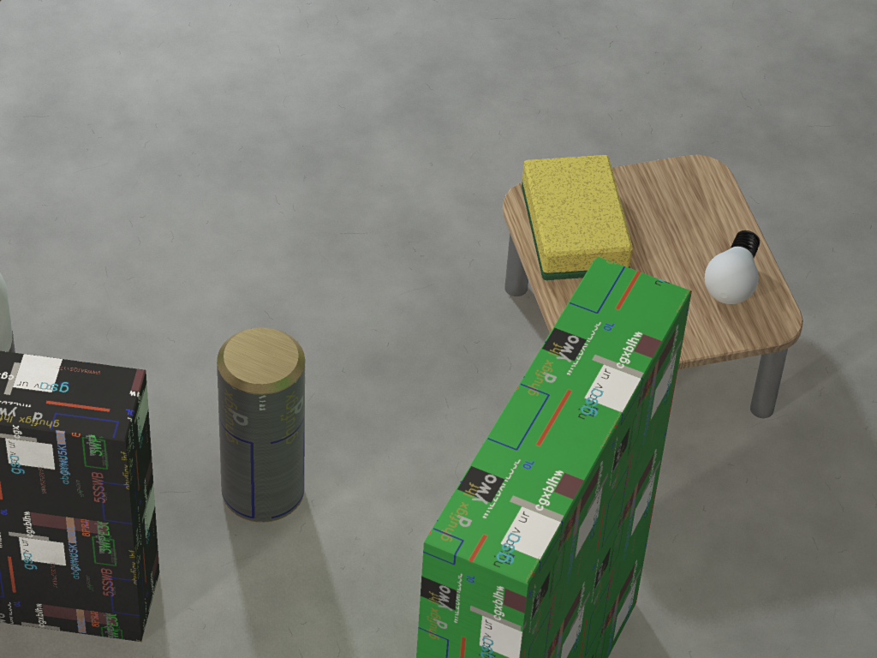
* **the sponge at (575, 214) compared to the box at (562, 485), nearer:** The box.
* **less depth (the can at (261, 423) vs the point at (506, 581)):** The point at (506, 581).
* **camera range to the bulb at (734, 270):** 1.56m.
* **the point at (780, 376) range from camera:** 1.61m.
* **farthest of the point at (452, 159) and the point at (472, 519):** The point at (452, 159).
* **camera-to-point at (537, 250) distance:** 1.60m.
